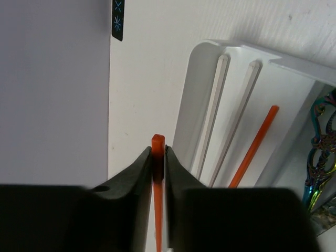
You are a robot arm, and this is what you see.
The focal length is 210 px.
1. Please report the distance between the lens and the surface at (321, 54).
approx. 4.6 inches
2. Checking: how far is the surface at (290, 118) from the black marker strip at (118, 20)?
approx. 9.9 inches
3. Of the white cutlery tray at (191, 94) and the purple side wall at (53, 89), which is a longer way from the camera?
the purple side wall
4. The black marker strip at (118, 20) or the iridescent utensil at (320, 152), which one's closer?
the iridescent utensil
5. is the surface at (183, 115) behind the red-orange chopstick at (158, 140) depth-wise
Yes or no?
yes
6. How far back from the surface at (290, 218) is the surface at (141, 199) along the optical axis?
approx. 2.3 inches
